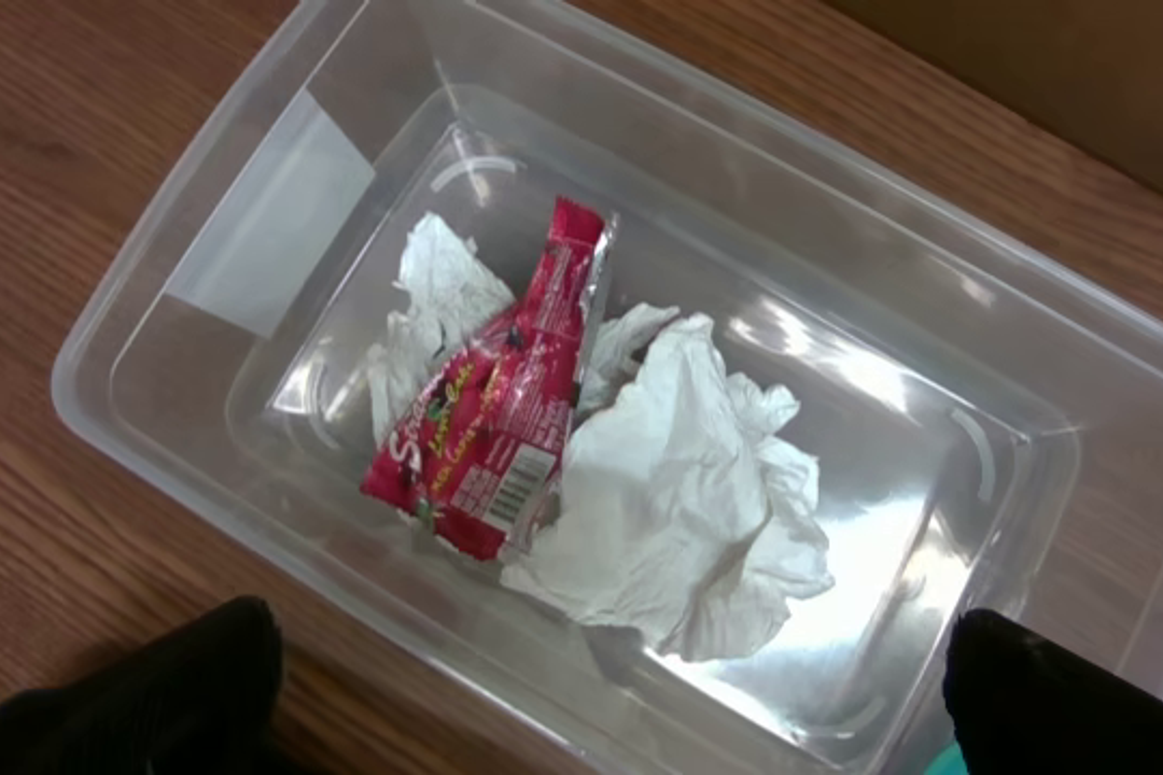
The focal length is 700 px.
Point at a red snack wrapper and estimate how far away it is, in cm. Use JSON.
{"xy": [489, 399], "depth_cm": 26.7}
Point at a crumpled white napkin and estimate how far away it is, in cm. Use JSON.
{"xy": [677, 496], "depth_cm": 26.5}
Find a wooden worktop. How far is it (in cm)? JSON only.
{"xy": [33, 130], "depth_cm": 32.2}
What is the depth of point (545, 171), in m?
0.31
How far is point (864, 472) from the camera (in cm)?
29.4
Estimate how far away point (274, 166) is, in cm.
23.2
